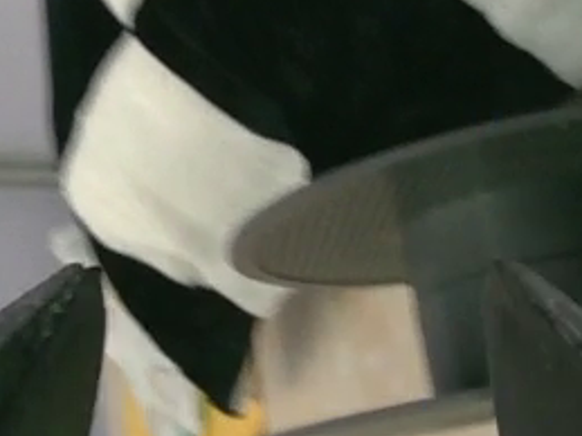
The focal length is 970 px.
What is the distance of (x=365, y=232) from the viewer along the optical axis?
13.07 inches

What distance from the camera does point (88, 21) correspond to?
0.446 metres

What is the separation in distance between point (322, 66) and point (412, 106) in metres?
0.038

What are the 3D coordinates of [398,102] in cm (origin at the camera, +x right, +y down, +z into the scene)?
(4.0, -4.3, 35.6)

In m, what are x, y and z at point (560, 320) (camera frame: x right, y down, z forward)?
(0.032, 0.012, 0.116)

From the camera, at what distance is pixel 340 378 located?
61.0 cm

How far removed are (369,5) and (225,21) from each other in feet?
0.214

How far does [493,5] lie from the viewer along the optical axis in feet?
1.046

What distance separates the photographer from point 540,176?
29.2 cm

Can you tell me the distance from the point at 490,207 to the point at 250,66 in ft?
0.423

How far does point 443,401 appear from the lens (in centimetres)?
26.4

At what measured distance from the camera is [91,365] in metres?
0.141

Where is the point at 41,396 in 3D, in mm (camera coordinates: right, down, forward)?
(-29, 21, 116)

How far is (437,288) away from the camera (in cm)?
32.0

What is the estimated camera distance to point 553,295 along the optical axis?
0.125m
